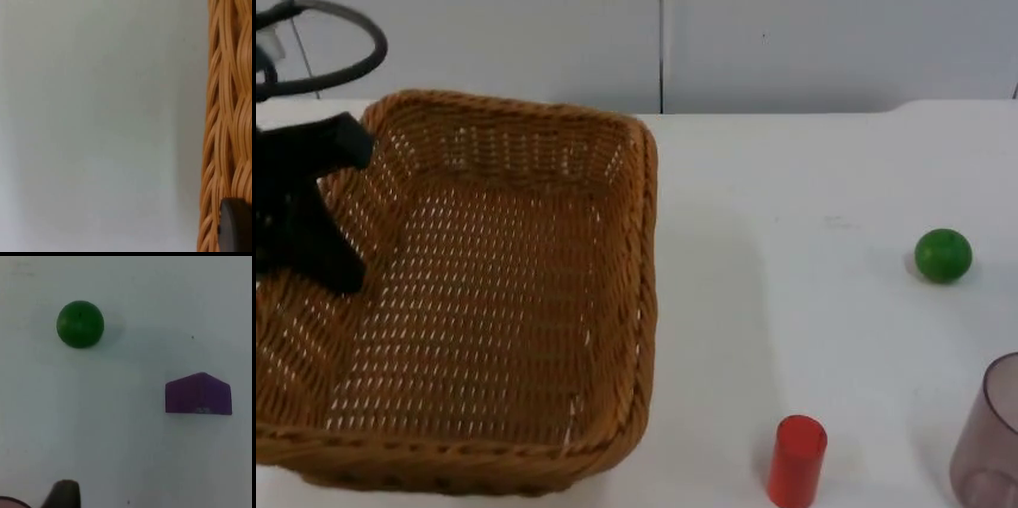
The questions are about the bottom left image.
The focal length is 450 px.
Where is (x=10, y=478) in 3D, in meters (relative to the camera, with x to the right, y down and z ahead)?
(-0.099, 0.083, 0.385)

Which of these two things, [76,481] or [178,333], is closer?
[76,481]

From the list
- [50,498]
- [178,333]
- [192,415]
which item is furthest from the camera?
[178,333]

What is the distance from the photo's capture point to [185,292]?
1.540 ft

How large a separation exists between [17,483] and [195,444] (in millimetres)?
159

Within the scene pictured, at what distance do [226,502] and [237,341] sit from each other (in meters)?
0.155

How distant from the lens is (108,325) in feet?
1.477

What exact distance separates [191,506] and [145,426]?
0.259ft

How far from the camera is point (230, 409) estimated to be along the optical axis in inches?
16.37

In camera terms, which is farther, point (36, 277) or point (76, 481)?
point (36, 277)

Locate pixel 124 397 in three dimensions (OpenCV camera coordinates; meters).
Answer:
(-0.002, 0.015, 0.420)

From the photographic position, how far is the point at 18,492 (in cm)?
38.1

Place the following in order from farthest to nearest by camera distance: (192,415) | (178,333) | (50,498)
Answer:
(178,333)
(192,415)
(50,498)

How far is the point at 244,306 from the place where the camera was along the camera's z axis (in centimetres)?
46.5

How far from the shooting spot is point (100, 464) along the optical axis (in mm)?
393

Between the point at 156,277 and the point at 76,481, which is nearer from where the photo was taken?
the point at 76,481

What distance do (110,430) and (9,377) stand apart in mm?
108

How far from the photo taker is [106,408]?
41.4cm

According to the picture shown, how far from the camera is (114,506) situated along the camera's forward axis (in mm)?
380

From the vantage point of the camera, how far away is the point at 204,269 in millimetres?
482

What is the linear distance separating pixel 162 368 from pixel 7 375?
0.482 feet

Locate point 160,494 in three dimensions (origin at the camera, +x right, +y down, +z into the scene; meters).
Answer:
(0.029, 0.096, 0.385)

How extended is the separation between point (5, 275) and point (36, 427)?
172mm
